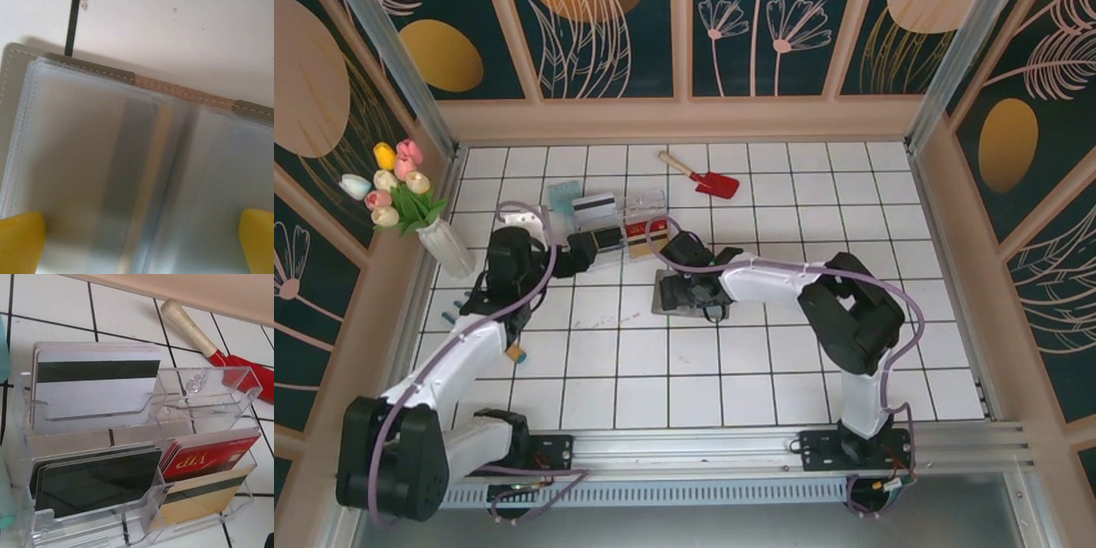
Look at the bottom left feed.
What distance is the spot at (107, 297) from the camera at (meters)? The spot at (107, 297) is at a depth of 0.448 meters.
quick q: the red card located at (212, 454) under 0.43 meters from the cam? yep
